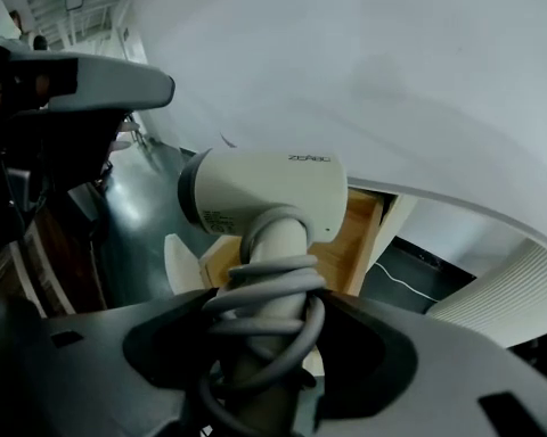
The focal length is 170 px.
Prompt: I'd like to know the distance between the hair dryer near (x=267, y=192) and the surface at (x=192, y=244). Answer in a sentence.
Response: The actual distance between the hair dryer near (x=267, y=192) and the surface at (x=192, y=244) is close to 138.2 cm.

Prompt: Depth of the hair dryer near (x=267, y=192) from the viewer? Answer in a sentence.
Response: Seen from the camera, the hair dryer near (x=267, y=192) lies at a depth of 10.6 cm.

Prompt: How much distance separates the camera from the surface at (x=302, y=112)? Answer in a sentence.
Response: The camera's distance to the surface at (x=302, y=112) comes out to 75.7 cm.

Prompt: Judging by depth only, is the surface at (x=204, y=190) nearer to the viewer than the surface at (x=156, y=230)? Return a boolean.
Response: true

Prompt: Of the surface at (x=192, y=244) and the surface at (x=317, y=112), which lies nearer to the camera? Answer in a sentence.
Response: When the surface at (x=192, y=244) and the surface at (x=317, y=112) are compared by distance to the camera, the closer is the surface at (x=317, y=112).

Prompt: How much is the distance from the surface at (x=302, y=112) to the surface at (x=184, y=112)? Answer in a sentence.
Response: The distance of the surface at (x=302, y=112) from the surface at (x=184, y=112) is about 139.4 cm.

Prompt: How much distance separates the camera from the surface at (x=135, y=235)? Answer in a sentence.
Response: The camera's distance to the surface at (x=135, y=235) comes out to 135.0 cm.

